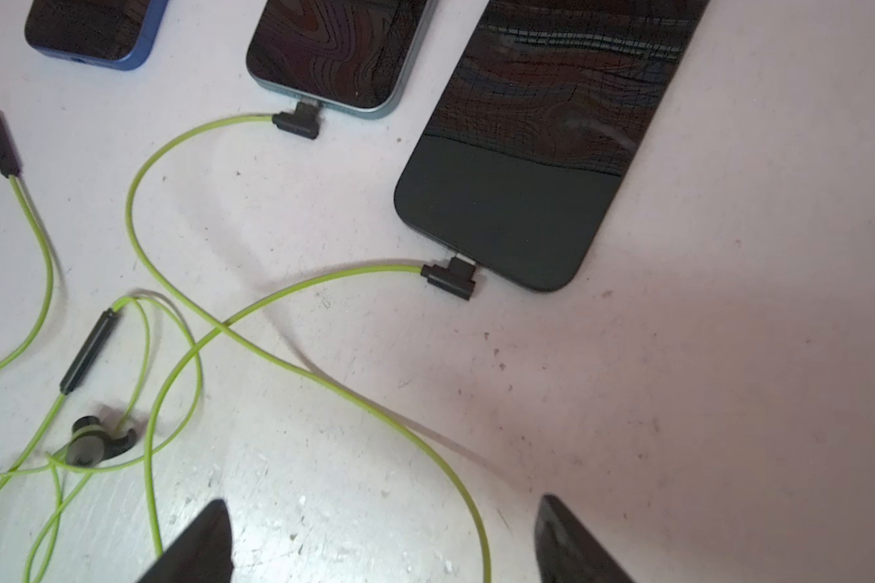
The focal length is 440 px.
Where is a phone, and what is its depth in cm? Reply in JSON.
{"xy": [554, 90], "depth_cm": 16.5}
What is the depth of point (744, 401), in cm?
14.1
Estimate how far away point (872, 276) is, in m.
0.140
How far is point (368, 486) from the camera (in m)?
0.160
